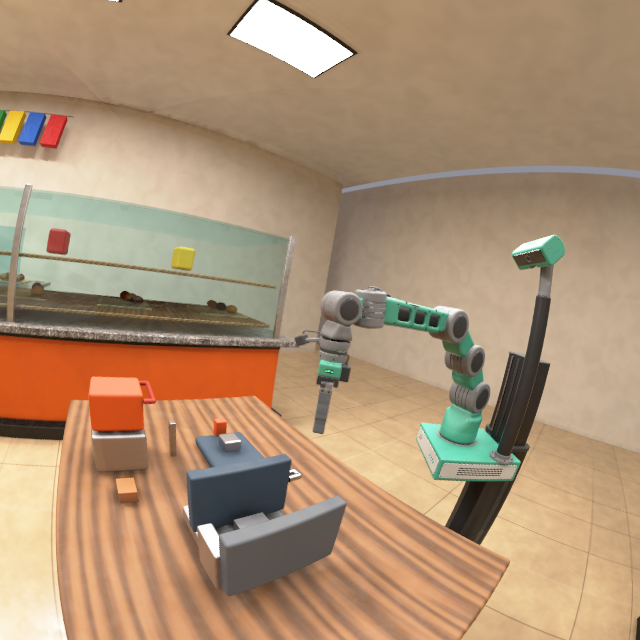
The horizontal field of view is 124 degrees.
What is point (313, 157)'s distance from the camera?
5.436 m

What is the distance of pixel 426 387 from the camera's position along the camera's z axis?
5324 millimetres

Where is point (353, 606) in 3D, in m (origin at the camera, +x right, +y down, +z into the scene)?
(0.064, 0.545, 0.370)

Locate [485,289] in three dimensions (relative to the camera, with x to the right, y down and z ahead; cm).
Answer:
(303.7, -56.0, 481.5)

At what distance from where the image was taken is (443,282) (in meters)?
5.506

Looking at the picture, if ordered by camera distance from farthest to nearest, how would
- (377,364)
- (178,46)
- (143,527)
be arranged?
(377,364)
(178,46)
(143,527)

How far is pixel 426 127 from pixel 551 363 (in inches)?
166.37

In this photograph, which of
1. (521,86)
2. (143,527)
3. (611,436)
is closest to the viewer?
(143,527)

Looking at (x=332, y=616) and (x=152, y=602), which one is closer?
(x=152, y=602)

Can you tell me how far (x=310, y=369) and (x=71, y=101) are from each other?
6683mm

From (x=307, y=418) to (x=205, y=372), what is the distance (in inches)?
53.32

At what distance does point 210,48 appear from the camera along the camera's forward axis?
2292 millimetres

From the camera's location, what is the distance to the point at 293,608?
1.161 ft

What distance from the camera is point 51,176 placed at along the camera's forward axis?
292.3 cm

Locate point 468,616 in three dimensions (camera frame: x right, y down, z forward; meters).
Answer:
(0.295, 0.590, 0.316)

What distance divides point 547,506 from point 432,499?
3.739 ft

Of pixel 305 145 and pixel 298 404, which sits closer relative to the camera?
pixel 298 404

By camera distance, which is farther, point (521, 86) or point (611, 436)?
point (611, 436)

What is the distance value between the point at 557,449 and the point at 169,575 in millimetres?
4368

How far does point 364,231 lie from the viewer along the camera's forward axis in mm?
7228

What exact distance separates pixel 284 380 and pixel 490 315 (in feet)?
12.377

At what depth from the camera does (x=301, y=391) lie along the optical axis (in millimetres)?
4106

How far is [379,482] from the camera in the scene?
2121 mm
